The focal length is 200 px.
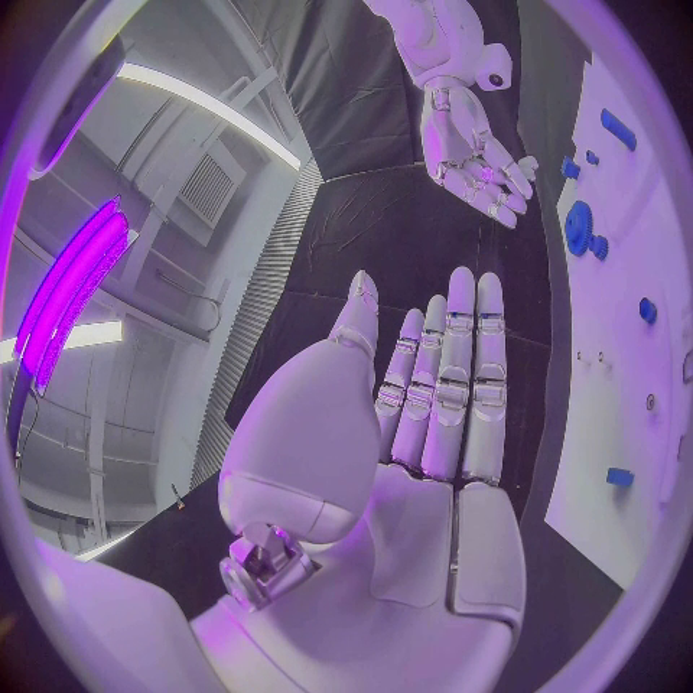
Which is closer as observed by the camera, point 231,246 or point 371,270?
point 371,270

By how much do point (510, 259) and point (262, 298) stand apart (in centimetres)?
146.9

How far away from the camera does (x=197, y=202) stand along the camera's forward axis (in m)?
1.287

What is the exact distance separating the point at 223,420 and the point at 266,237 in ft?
3.996

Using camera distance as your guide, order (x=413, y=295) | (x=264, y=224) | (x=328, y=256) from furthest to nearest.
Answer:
(x=264, y=224) → (x=328, y=256) → (x=413, y=295)

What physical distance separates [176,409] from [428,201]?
243.2 centimetres

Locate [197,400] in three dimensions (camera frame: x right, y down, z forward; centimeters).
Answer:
(-134.4, 35.8, 138.3)

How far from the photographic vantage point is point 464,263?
27.94 inches

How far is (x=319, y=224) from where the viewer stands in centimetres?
112.2

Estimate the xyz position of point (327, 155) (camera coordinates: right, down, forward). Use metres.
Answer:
(-0.159, -1.047, 1.066)

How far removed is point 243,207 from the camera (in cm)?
164.6

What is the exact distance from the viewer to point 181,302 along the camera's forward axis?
59.46 inches

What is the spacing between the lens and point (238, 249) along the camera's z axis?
1.548m

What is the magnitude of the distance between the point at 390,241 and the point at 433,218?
0.233 m

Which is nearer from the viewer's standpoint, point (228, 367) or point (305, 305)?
point (305, 305)

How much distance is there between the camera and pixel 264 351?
41.56 inches

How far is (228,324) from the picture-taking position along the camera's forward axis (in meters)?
1.416

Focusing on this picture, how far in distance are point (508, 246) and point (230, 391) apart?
1.770 m

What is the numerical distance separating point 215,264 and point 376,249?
162.3 centimetres

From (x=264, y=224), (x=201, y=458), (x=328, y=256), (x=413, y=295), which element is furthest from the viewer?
(x=264, y=224)

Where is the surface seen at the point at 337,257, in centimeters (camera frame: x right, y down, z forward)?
(-7.3, -39.3, 100.2)

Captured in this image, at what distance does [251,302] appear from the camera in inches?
52.97

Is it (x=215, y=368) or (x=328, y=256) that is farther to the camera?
(x=215, y=368)
